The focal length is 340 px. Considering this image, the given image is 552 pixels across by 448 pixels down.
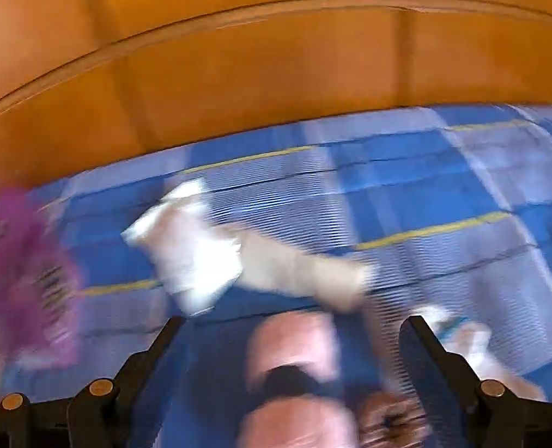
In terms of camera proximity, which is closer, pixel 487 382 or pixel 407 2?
pixel 487 382

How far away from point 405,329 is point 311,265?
0.416 ft

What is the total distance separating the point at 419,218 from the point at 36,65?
508mm

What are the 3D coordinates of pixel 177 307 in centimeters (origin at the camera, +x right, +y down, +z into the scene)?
(-8.3, 7.0, 26.6)

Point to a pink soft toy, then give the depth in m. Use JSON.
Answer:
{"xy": [297, 419], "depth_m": 0.139}

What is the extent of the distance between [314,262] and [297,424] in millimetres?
116

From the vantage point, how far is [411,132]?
0.388 m

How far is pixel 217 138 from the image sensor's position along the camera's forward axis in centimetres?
43.3

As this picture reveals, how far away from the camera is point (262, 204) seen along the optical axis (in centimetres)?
33.4

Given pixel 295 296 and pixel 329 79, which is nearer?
pixel 295 296

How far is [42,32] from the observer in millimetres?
301

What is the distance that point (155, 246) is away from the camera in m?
0.282

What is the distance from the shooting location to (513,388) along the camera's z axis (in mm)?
145

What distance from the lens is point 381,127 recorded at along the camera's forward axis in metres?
0.401

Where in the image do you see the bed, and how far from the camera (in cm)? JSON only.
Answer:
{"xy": [549, 229], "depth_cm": 25.5}

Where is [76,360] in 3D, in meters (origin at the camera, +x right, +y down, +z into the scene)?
(-0.175, 0.117, 0.237)

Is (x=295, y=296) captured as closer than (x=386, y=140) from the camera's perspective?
Yes

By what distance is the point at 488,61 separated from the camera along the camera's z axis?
0.404 m

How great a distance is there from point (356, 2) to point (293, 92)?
15.0cm
